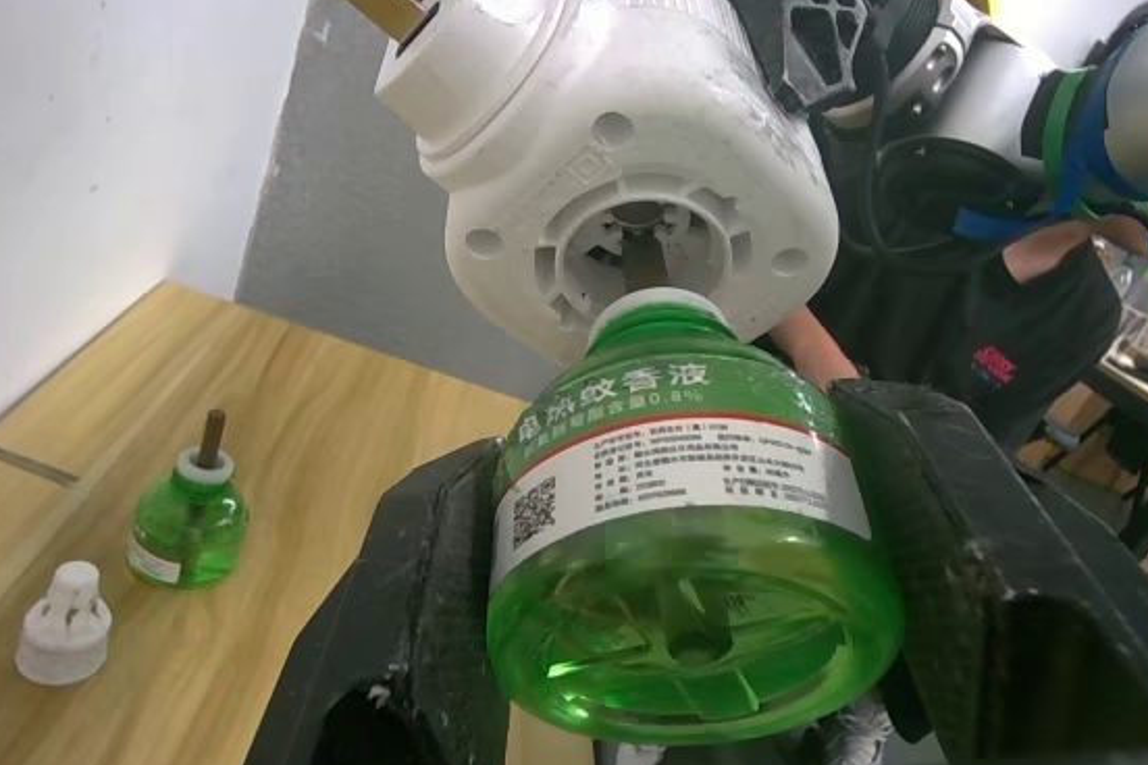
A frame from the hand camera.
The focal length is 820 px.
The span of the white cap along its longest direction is 4.2 centimetres.
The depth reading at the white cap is 25.7 centimetres.
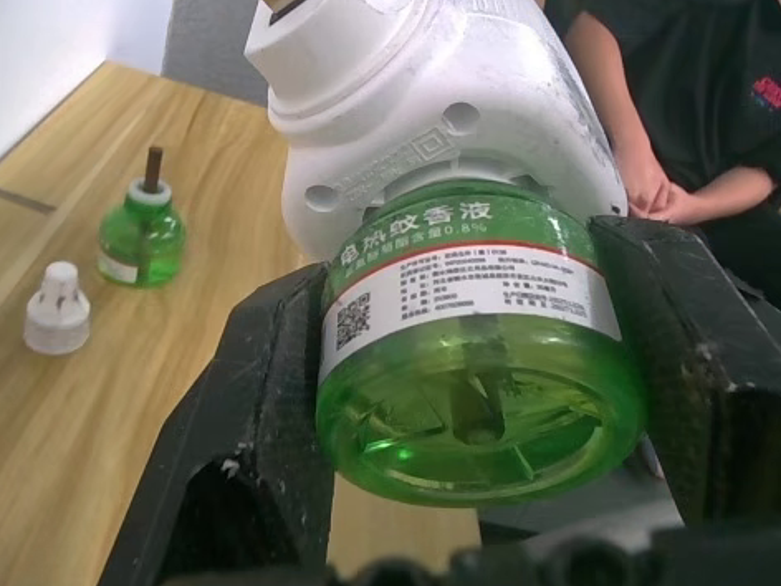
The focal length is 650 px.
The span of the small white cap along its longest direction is 4.1 centimetres.
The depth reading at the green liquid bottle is 7.1 centimetres.
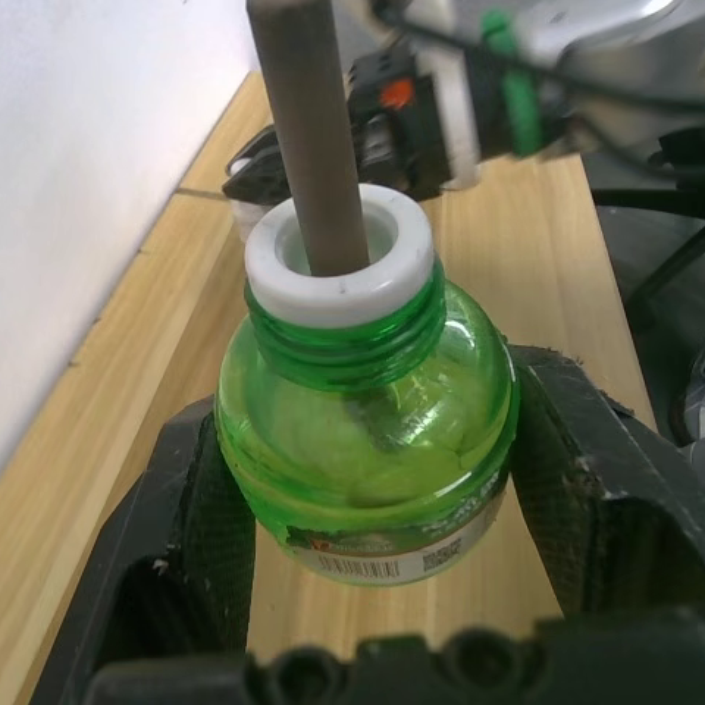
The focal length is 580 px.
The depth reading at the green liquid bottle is 7.1 centimetres.
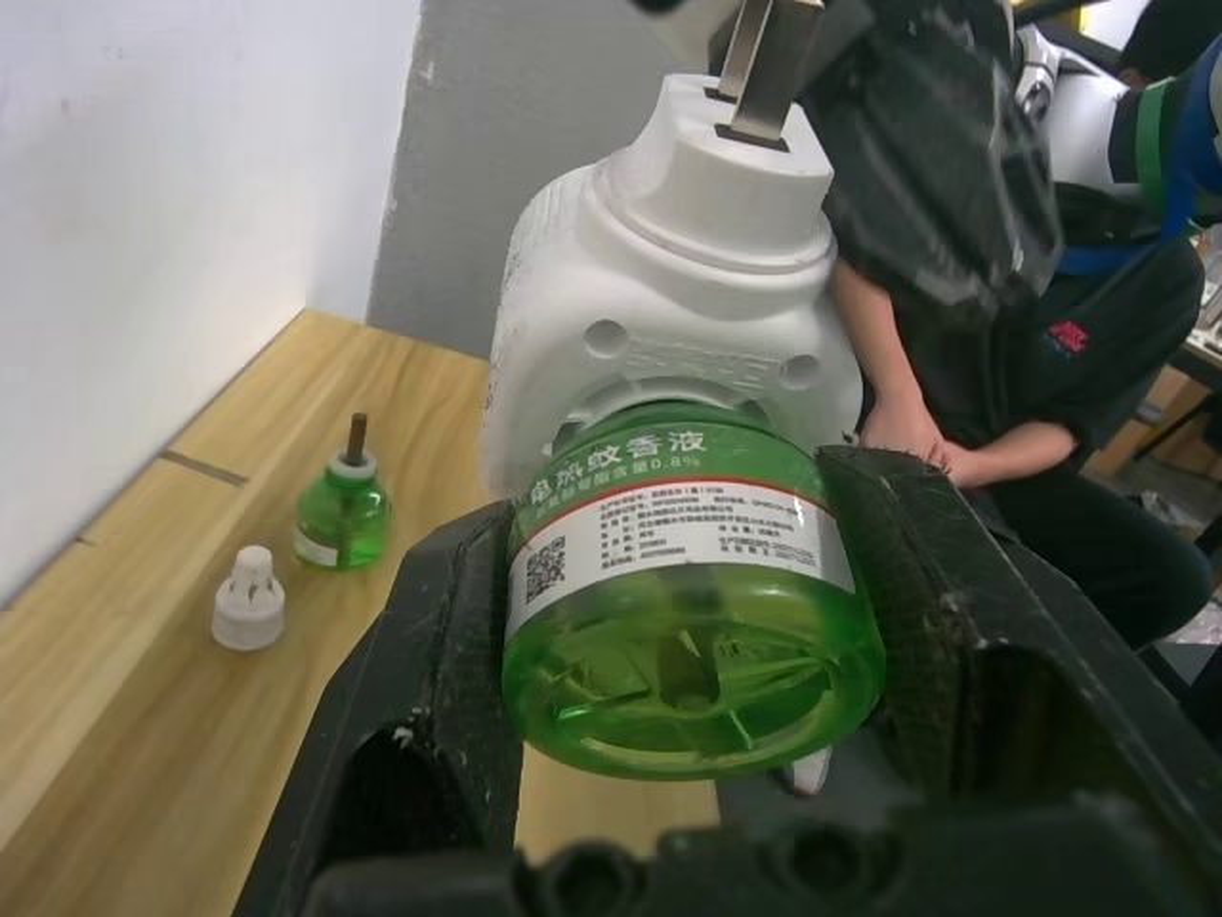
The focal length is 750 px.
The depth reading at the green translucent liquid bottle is 7.1 centimetres.
